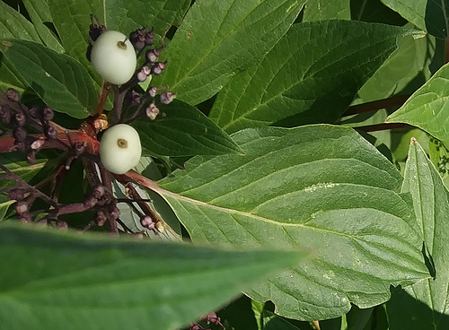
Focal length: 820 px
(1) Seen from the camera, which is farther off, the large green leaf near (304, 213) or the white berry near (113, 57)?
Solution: the large green leaf
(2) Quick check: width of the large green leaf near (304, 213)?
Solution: 31 millimeters
